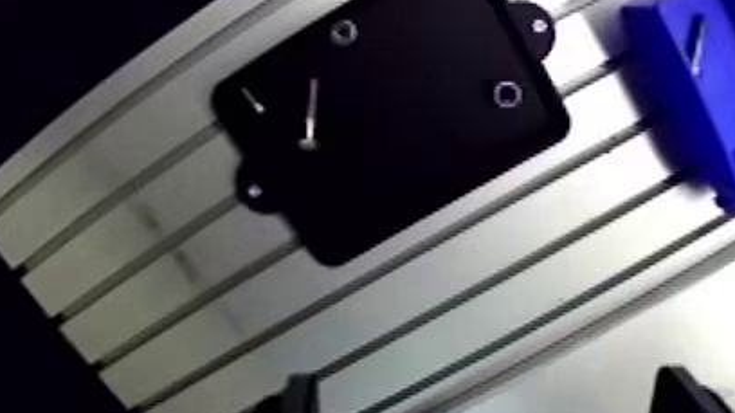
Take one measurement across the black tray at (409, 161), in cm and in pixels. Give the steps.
Actual span ≈ 15.0 cm
Edges: (333, 13), (442, 206)
Span in pixels = sqrt((442 - 333)^2 + (206 - 13)^2) = 222 px
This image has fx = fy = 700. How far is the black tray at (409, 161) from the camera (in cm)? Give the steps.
Distance from the camera = focal length * actual span / span in pixels = 700 * 15.0 / 222 = 47.3 cm
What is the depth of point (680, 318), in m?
0.51
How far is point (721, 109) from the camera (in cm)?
44.4
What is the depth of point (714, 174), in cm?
43.3
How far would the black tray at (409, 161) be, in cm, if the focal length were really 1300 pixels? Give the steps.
Distance from the camera = focal length * actual span / span in pixels = 1300 * 15.0 / 222 = 87.8 cm
